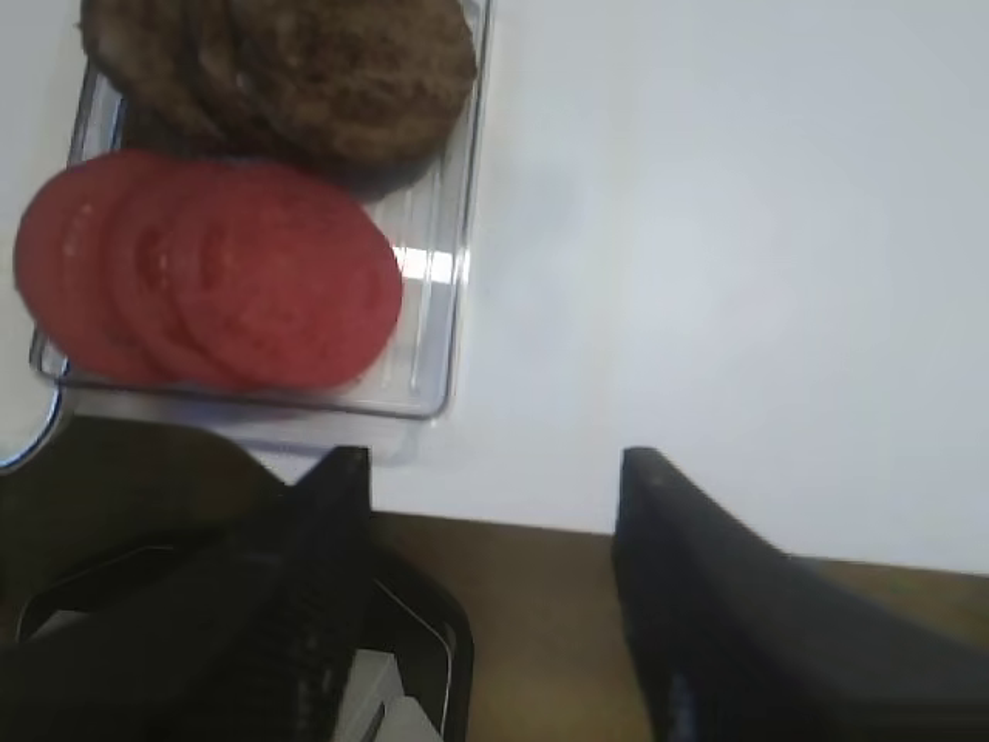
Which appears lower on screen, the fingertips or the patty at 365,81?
the fingertips
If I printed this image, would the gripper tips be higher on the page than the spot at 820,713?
yes
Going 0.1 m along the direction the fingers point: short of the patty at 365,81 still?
yes
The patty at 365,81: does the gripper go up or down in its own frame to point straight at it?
up
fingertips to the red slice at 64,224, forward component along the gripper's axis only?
128 mm
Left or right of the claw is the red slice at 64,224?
left
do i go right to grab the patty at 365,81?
no
